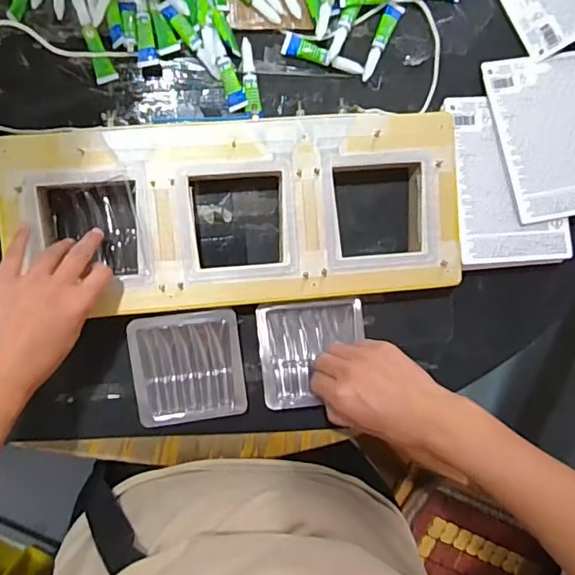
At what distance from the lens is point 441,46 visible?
0.538 metres

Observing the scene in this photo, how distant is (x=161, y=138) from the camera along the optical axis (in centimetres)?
47.3

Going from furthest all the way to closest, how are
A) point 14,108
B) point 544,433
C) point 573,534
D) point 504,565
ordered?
1. point 544,433
2. point 504,565
3. point 14,108
4. point 573,534

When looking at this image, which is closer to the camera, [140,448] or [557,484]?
[557,484]

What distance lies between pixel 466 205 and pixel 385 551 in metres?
0.327

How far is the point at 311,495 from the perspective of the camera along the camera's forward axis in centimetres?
45.5

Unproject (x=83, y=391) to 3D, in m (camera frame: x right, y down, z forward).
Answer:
(-0.203, 0.103, 0.516)

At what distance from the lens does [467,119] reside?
53.7cm

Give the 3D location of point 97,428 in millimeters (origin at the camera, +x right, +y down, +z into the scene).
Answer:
(-189, 139, 514)

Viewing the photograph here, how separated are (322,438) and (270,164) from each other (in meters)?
0.289

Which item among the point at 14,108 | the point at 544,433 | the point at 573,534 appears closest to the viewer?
the point at 573,534

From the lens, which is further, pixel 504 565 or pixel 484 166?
pixel 504 565

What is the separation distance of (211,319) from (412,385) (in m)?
0.196

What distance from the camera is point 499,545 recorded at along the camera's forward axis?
0.741m

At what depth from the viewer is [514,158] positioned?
0.533 meters

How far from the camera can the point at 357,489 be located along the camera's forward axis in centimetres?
50.6

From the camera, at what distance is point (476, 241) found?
0.524 meters

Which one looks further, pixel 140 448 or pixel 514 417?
pixel 514 417

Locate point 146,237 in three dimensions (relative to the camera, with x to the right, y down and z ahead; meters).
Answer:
(-0.130, -0.046, 0.480)

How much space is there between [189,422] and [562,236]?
418 mm

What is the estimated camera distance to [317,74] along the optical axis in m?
0.523

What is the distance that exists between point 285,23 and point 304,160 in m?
0.137

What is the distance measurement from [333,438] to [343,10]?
1.427 feet
